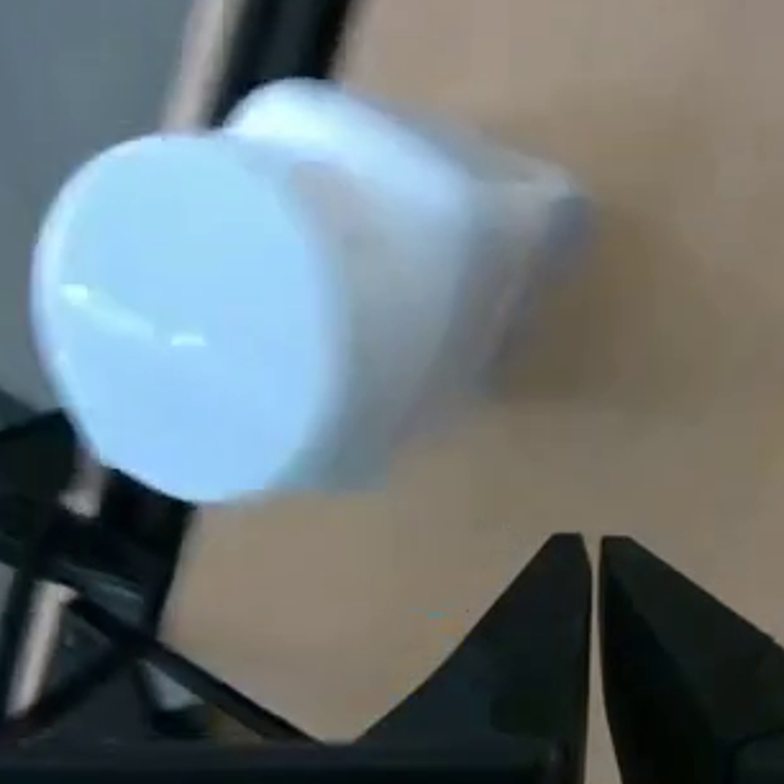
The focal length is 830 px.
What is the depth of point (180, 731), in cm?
25.4
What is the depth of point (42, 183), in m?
1.14
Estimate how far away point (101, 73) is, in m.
1.07
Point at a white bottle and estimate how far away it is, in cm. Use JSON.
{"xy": [280, 290], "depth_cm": 8.1}
